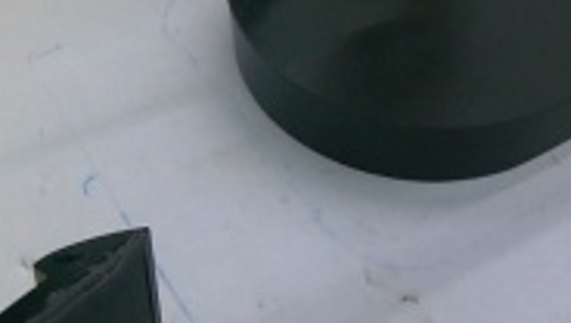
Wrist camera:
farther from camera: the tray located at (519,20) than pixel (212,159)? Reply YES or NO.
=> YES
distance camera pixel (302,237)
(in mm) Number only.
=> 226
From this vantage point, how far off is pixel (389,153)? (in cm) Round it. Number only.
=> 23
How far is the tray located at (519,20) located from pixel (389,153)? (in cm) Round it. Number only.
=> 11
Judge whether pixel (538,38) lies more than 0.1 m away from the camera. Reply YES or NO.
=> YES
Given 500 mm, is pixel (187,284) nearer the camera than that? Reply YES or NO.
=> YES
